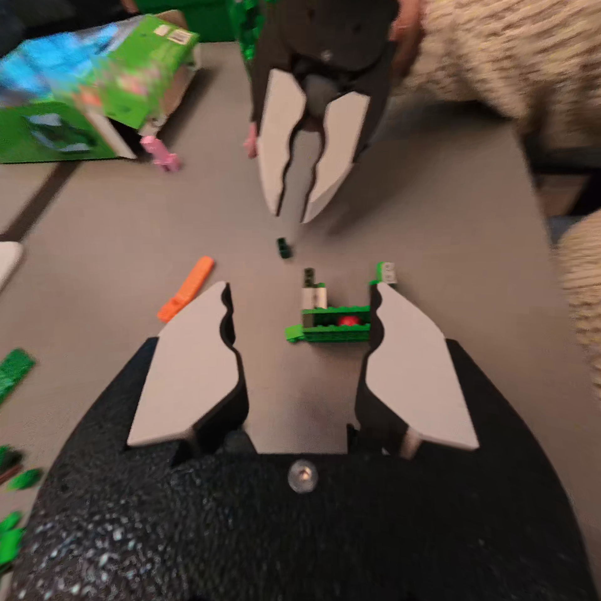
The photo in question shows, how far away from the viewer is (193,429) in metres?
0.06

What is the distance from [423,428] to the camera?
0.202ft

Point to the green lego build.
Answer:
[335, 322]

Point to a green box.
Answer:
(91,97)

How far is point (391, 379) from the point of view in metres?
0.07

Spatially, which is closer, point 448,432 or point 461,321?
point 448,432

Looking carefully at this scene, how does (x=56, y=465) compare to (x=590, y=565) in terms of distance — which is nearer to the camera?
(x=56, y=465)

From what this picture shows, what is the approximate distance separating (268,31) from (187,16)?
19.21 inches

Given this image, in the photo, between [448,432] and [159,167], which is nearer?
[448,432]

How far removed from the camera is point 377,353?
8.3 centimetres

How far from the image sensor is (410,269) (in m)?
0.21

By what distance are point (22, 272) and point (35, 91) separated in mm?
239

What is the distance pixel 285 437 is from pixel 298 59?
25.7cm

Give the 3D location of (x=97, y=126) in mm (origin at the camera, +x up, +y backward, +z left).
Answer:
(218, -316, 255)

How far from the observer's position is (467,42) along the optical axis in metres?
0.21

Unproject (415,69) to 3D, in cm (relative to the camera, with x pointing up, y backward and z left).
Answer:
(20.8, -22.6, -10.3)

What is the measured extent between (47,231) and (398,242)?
0.42m

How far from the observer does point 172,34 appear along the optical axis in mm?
377

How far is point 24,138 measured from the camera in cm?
35.9
